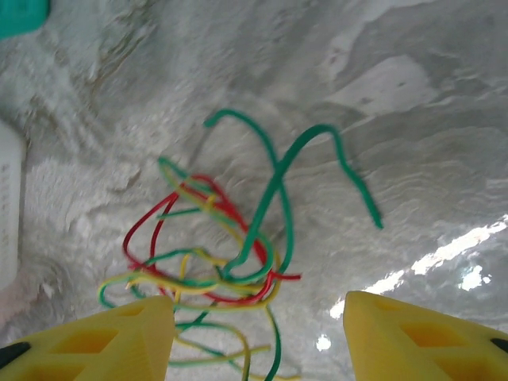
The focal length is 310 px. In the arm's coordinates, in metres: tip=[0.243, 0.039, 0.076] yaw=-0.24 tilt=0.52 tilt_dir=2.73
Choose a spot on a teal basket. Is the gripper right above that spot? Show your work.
Teal basket: at (21, 16)
Where the gripper would land: (324, 223)
Offset right in the picture ≈ -0.163 m
Offset up in the picture ≈ 0.098 m
Picture right, in the arm's axes = (cos(yaw), sin(yaw)) = (cos(-0.24), sin(-0.24)) = (0.971, -0.238)
Picture up, in the arm's axes = (-sin(yaw), cos(yaw)) = (0.238, 0.971)
Move = offset right · picture right + offset up · picture up = -0.163 · (0.971, -0.238) + 0.098 · (0.238, 0.971) = (-0.135, 0.134) m
Goal = tip + move = (0.243, 0.039) + (-0.135, 0.134) = (0.108, 0.173) m
Length of the move = √((-0.135)² + 0.134²) = 0.190 m
Lined up (within 0.02 m)? 0.190 ≥ 0.02, so no
